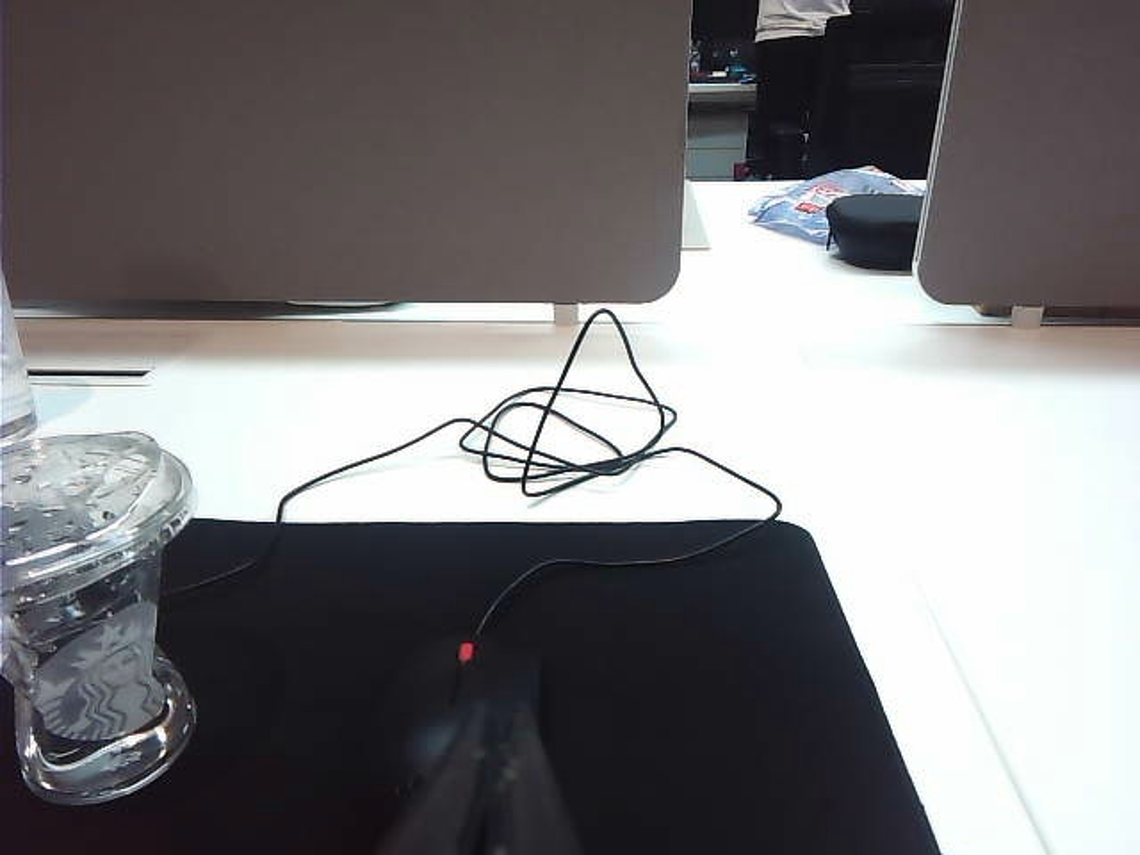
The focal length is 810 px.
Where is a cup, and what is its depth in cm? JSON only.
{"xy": [81, 613], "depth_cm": 23.8}
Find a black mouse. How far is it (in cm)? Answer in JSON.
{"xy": [446, 702], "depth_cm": 28.1}
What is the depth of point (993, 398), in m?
0.57
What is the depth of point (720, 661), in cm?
33.5
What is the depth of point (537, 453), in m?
0.51
